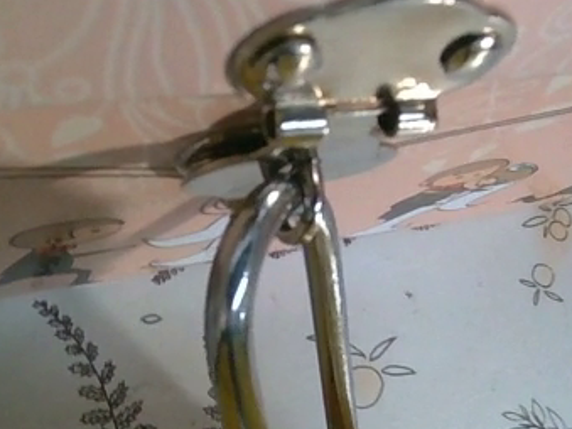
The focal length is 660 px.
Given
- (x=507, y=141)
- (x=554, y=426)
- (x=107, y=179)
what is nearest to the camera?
(x=107, y=179)

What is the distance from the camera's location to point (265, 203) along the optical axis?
0.199 feet

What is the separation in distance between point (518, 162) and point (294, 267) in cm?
4.6

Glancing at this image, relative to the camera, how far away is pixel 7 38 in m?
0.042

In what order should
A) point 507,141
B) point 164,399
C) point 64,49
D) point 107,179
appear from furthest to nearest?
1. point 164,399
2. point 507,141
3. point 107,179
4. point 64,49

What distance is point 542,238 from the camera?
148 mm

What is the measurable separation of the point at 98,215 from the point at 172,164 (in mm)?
15

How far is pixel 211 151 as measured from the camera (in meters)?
0.064

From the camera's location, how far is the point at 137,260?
0.104 meters

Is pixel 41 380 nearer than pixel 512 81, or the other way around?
pixel 512 81

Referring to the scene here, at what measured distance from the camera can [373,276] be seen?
13.0 cm

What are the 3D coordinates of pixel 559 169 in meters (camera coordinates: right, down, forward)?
(0.047, -0.008, 0.112)

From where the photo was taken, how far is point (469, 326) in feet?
0.438

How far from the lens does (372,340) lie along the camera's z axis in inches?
4.92

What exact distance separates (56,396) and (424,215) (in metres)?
0.072

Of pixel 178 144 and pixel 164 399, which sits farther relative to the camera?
pixel 164 399

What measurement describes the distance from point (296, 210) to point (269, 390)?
6.0 cm

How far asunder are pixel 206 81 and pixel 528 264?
112mm

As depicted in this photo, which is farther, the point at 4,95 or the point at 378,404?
the point at 378,404

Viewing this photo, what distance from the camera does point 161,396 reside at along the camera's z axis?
0.109 m

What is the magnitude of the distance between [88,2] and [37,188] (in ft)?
0.094

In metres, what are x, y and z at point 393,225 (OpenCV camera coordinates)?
(0.021, 0.002, 0.127)

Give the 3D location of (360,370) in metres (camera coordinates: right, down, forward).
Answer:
(0.014, 0.029, 0.122)
